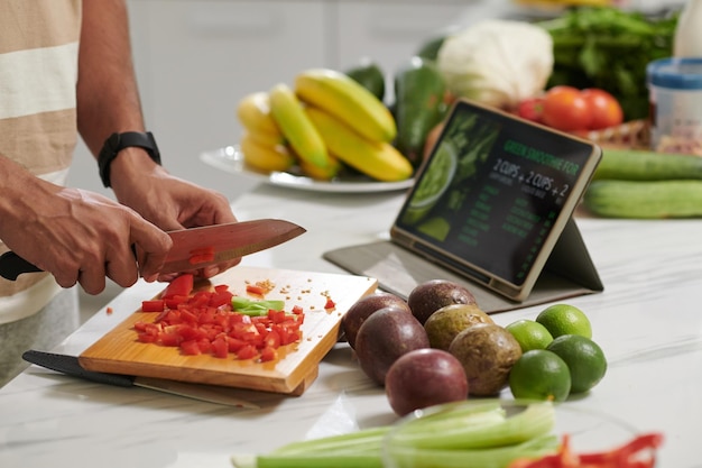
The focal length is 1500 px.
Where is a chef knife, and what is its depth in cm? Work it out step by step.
Position in the image: (132, 381)
Edges: (22, 356), (258, 407)
Size in the image = sqrt((258 - 22)^2 + (407 - 356)^2) = 241 px
Actual size ≈ 22.2 cm
Depth = focal length * actual size / size in the image = 1500 * 22.2 / 241 = 138.2 cm
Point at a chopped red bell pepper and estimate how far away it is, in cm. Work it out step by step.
Position in the image: (216, 323)
Edges: (142, 308), (299, 337)
Size in the image = sqrt((299 - 142)^2 + (337 - 308)^2) = 160 px
Actual size ≈ 15.0 cm
Depth = focal length * actual size / size in the image = 1500 * 15.0 / 160 = 140.6 cm
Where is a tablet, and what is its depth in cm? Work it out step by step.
Position in the image: (493, 196)
Edges: (424, 257), (565, 134)
Size in the image = sqrt((565 - 424)^2 + (257 - 134)^2) = 187 px
Actual size ≈ 20.5 cm
Depth = focal length * actual size / size in the image = 1500 * 20.5 / 187 = 164.4 cm
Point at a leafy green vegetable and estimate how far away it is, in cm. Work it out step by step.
Position in the image: (610, 52)
Edges: (537, 24), (668, 56)
Size in the image = sqrt((668 - 537)^2 + (56 - 24)^2) = 135 px
Actual size ≈ 19.5 cm
Depth = focal length * actual size / size in the image = 1500 * 19.5 / 135 = 216.7 cm
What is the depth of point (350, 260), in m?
1.68
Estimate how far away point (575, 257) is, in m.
1.57
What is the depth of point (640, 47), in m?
2.15
